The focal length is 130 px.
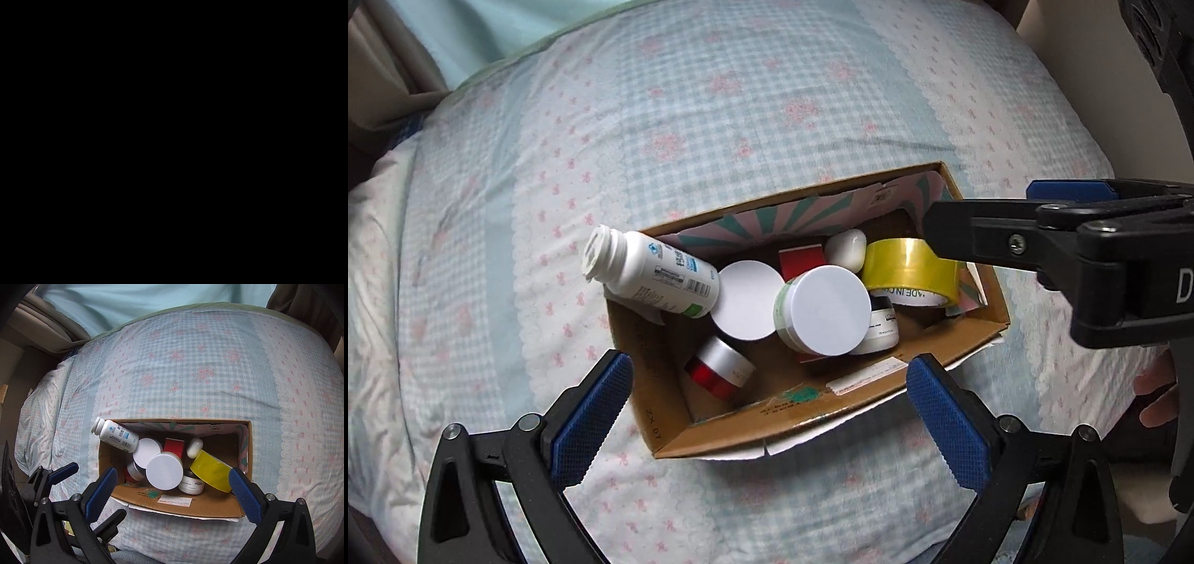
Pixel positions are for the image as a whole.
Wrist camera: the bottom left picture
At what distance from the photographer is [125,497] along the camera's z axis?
0.25 m

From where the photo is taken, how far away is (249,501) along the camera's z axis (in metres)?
0.07

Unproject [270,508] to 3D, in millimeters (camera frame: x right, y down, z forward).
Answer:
(62, 49, 54)

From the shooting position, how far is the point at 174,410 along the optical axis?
33.3cm

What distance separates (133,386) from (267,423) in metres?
0.40

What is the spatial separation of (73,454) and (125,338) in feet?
1.83

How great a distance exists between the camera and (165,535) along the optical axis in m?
0.28

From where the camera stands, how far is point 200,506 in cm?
21.5

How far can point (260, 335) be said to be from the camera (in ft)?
0.89

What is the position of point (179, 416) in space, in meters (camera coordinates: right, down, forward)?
(0.018, -0.038, 0.327)

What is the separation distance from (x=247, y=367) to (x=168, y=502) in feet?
1.25

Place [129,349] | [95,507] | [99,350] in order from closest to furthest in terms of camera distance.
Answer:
[95,507] → [129,349] → [99,350]

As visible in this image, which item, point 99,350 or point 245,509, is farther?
point 99,350

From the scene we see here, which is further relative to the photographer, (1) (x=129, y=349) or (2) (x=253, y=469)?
(1) (x=129, y=349)

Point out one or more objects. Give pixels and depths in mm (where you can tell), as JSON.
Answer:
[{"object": "light blue wall", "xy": [139, 299]}, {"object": "red box", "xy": [174, 446], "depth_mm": 281}, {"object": "white earbud case", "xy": [194, 447], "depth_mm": 256}, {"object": "cardboard box", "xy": [206, 508], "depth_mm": 208}, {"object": "yellow tape roll", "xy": [211, 473], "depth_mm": 200}, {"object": "white pill bottle", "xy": [116, 437], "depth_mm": 258}]

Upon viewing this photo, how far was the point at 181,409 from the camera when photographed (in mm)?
327

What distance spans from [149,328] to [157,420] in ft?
1.44

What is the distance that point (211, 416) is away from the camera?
0.30m
